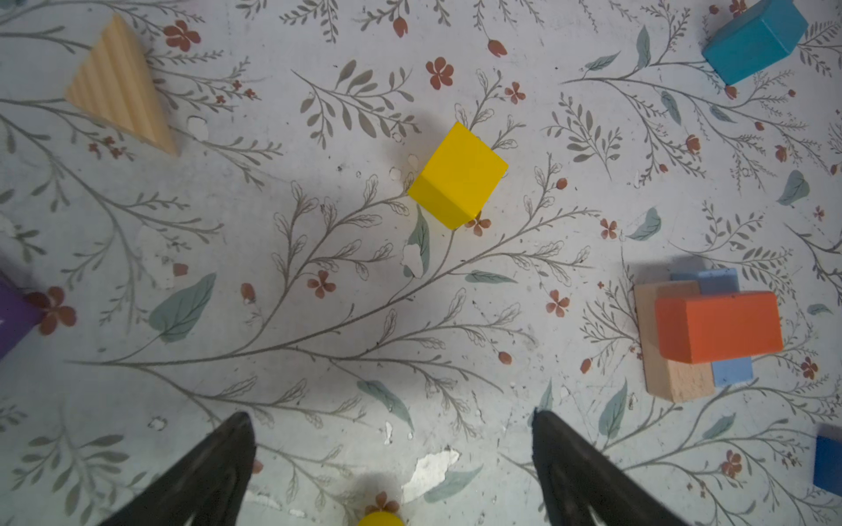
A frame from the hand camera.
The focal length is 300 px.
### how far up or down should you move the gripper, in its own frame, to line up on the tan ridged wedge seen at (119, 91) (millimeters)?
Move the gripper 91mm up.

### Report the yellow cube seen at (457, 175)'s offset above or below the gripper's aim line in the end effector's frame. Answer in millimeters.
It's 61mm up.

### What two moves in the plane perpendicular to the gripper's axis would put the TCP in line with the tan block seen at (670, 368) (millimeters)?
It's 148mm right and 32mm down in the gripper's frame.

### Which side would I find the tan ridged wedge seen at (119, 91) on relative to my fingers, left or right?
Left, that's it.

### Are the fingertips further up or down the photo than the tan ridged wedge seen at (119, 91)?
The fingertips are further down in the photo.

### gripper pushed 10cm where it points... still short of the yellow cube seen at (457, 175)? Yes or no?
no

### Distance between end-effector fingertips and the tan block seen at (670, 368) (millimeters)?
roughly 161mm

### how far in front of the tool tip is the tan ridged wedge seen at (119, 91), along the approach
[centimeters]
About 7.7cm.

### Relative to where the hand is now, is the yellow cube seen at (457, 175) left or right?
right

